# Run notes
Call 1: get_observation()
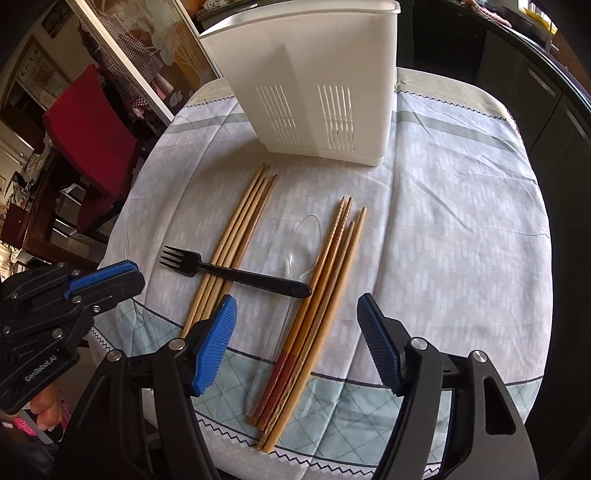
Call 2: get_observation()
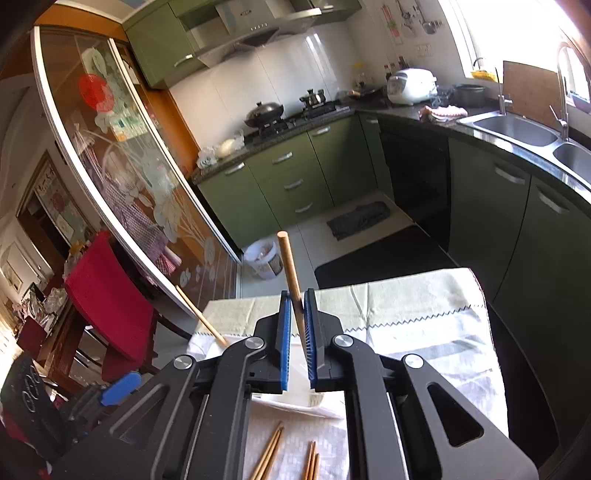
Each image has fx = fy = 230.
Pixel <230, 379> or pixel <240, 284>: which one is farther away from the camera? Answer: pixel <240, 284>
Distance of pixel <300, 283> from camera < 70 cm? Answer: no
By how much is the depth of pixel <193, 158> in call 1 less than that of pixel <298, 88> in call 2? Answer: 137.6 cm
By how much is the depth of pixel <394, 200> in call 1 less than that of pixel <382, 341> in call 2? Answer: 12.8 cm
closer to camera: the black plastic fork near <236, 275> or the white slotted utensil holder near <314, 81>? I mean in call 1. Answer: the white slotted utensil holder
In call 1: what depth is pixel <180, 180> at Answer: about 27.1 cm
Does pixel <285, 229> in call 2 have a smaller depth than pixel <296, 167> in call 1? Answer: no
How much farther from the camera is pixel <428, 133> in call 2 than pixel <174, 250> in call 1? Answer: 53.1 cm
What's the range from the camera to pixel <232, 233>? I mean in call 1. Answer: about 21.6 cm
